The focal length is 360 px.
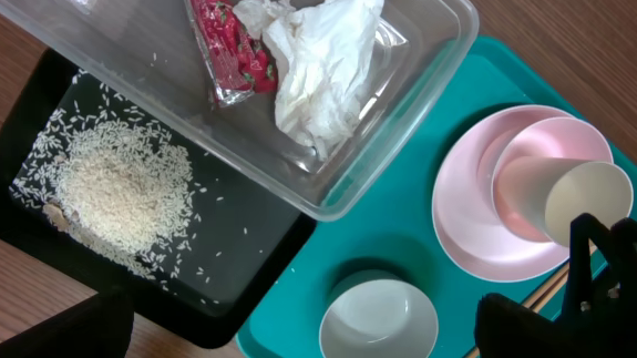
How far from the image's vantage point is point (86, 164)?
13.30 inches

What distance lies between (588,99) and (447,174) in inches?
6.72

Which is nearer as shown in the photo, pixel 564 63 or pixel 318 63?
pixel 318 63

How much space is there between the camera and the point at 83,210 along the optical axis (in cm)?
34.7

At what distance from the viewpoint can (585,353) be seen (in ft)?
0.211

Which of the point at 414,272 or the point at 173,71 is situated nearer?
the point at 173,71

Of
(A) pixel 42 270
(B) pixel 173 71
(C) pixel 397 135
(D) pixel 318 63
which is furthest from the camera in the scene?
(A) pixel 42 270

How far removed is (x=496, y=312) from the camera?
0.288ft

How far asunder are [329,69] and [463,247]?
241 millimetres

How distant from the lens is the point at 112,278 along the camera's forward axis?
361 mm

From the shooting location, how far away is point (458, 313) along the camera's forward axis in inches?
16.51

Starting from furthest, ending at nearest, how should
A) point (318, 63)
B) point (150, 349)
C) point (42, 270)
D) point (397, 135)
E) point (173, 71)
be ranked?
point (150, 349) → point (42, 270) → point (173, 71) → point (318, 63) → point (397, 135)

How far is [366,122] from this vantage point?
1.153 ft

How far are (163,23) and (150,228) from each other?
0.647 feet

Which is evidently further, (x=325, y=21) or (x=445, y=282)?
(x=445, y=282)

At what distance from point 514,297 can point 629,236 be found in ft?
0.705

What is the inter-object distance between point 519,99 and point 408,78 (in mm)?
122

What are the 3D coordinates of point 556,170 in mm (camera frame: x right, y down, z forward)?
(195, -7, 300)

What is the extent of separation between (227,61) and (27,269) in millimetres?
299

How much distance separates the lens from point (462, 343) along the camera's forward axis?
429mm

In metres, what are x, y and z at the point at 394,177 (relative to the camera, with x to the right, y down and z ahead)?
(0.079, -0.001, 0.375)

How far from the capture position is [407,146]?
1.211 feet

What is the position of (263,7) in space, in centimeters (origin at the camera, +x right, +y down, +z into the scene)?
(-4.6, -14.1, 29.3)
